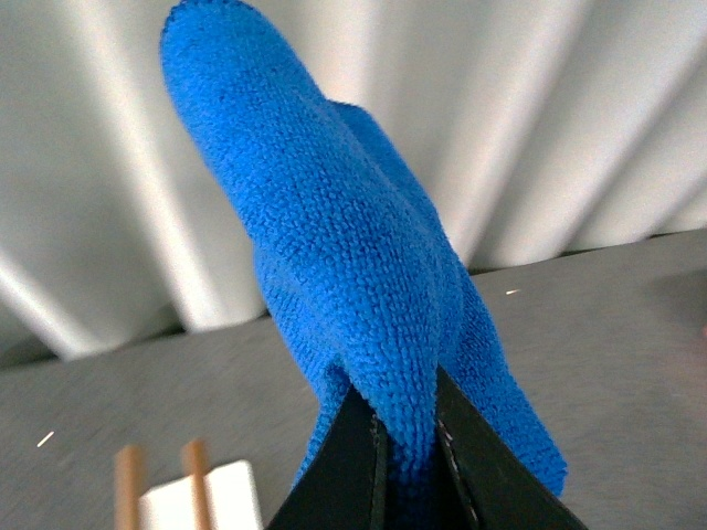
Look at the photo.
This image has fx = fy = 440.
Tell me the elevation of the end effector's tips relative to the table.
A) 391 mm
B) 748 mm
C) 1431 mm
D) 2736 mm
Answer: A
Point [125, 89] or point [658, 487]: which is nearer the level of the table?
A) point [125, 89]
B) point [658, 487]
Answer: B
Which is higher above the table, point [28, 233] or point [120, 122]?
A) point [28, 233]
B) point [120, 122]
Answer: B
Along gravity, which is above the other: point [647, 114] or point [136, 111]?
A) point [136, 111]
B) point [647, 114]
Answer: A
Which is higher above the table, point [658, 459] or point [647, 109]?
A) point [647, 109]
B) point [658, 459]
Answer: A
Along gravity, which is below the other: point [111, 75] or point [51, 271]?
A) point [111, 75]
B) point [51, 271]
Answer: B
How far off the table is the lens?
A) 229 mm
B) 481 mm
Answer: B
